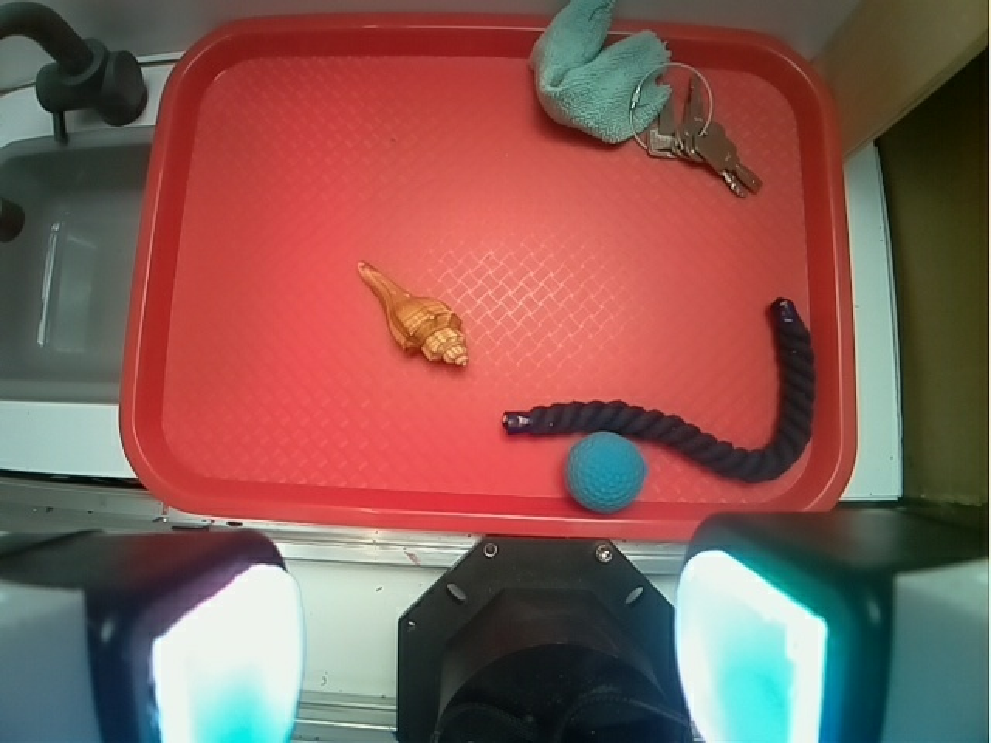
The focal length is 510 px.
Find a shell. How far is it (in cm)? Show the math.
Position in the image: (418, 318)
Opposite edges: (396, 344), (421, 297)
Size in pixels = √((421 − 396)² + (344 − 297)²) = 53 px
True size ≈ 2.8 cm
Distance from the camera = focal length × true size ÷ size in pixels = 510 × 2.8 ÷ 53 = 26.9 cm
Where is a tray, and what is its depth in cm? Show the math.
Position in the image: (155, 311)
Opposite edges: (136, 259), (850, 290)
Size in pixels = √((850 − 136)² + (290 − 259)²) = 715 px
True size ≈ 42.1 cm
Distance from the camera = focal length × true size ÷ size in pixels = 510 × 42.1 ÷ 715 = 30.0 cm
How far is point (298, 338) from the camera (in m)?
0.30
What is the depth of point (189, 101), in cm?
31.3
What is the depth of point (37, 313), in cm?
31.6
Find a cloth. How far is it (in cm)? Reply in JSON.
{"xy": [598, 70], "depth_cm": 28.2}
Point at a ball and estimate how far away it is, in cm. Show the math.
Position in the image: (604, 471)
Opposite edges: (566, 460), (643, 486)
Size in pixels = √((643 − 566)² + (486 − 460)²) = 81 px
True size ≈ 4.2 cm
Distance from the camera = focal length × true size ÷ size in pixels = 510 × 4.2 ÷ 81 = 26.4 cm
